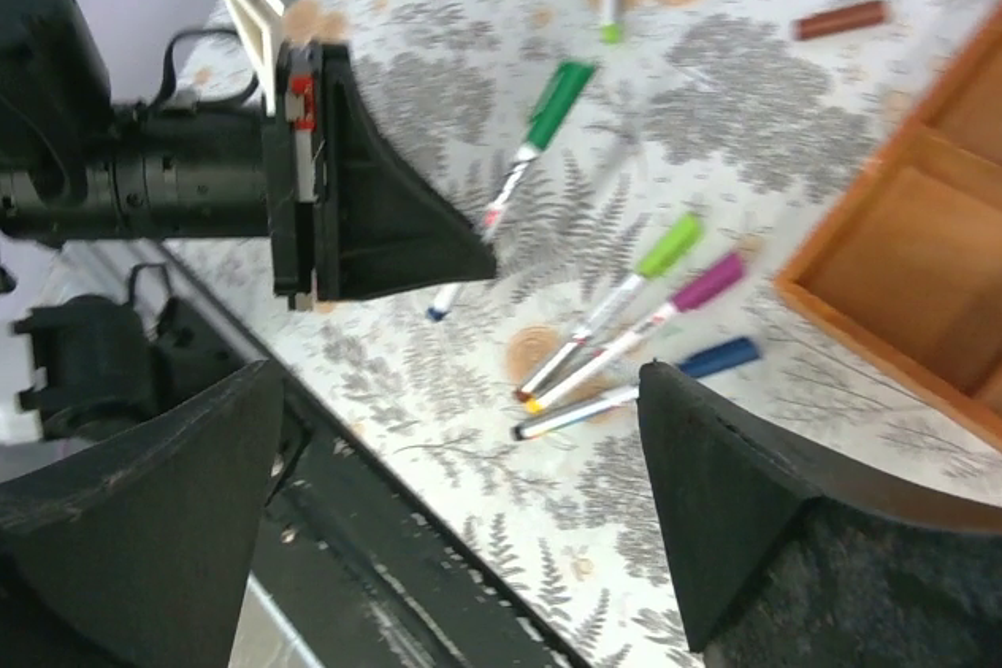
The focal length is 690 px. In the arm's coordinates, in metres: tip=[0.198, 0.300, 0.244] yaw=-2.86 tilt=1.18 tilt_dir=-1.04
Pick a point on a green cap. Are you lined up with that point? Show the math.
Green cap: pixel (682, 235)
Where the gripper would land if lowered vertically: (704, 422)
Error right in the picture ~ -0.003 m
Error up in the picture ~ 0.098 m
Picture right, in the arm's axes = (cos(yaw), sin(yaw)) = (cos(-2.86), sin(-2.86)) = (-0.961, -0.278)
Picture up, in the arm's axes = (-sin(yaw), cos(yaw)) = (0.278, -0.961)
Move = error right * picture right + error up * picture up = -0.003 * (-0.961, -0.278) + 0.098 * (0.278, -0.961) = (0.030, -0.093) m
New position = tip + move = (0.198, 0.300) + (0.030, -0.093) = (0.228, 0.207) m
Distance to move = sqrt(0.030**2 + (-0.093)**2) = 0.098 m
Lined up (within 0.02 m)? 0.098 >= 0.02, so no
